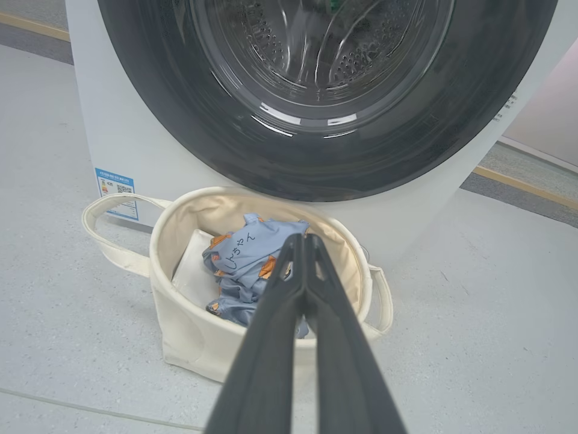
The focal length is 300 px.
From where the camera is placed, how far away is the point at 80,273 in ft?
1.856

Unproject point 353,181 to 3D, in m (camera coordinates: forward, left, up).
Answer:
(0.444, -0.099, 0.054)

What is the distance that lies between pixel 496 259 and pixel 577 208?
711mm

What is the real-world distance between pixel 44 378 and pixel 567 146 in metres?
2.129

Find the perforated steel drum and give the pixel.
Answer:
(266, 43)

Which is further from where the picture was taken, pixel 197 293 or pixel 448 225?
pixel 448 225

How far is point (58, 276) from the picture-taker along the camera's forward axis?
0.552 metres

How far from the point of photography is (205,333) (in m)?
0.369

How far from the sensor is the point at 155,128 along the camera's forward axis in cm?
46.8

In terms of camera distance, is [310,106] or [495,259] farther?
[495,259]

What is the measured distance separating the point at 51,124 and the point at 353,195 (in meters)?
0.879

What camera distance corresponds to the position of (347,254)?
1.589 ft

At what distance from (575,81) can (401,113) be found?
146.7 cm

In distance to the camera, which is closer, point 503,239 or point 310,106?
point 310,106

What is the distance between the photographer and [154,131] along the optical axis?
47.3 centimetres

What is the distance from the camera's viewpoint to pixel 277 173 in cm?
45.8

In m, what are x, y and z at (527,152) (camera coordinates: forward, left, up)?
(1.335, -1.174, 0.315)

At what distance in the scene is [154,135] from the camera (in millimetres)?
478
